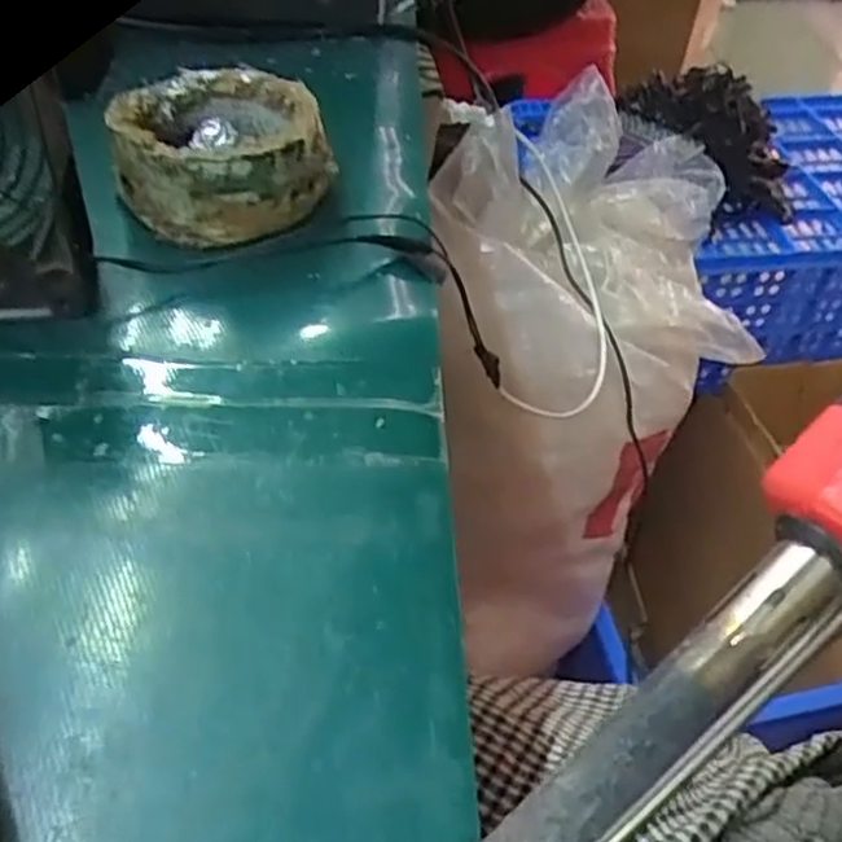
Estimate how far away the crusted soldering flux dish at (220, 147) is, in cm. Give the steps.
Edges: (112, 164), (337, 164)
Actual size ≈ 9.5 cm
Apparent size = 337 − 112 = 225 px
Focal length ≈ 890 px
Depth = focal length × actual size ÷ apparent size = 890 × 9.5 ÷ 225 = 37.6 cm
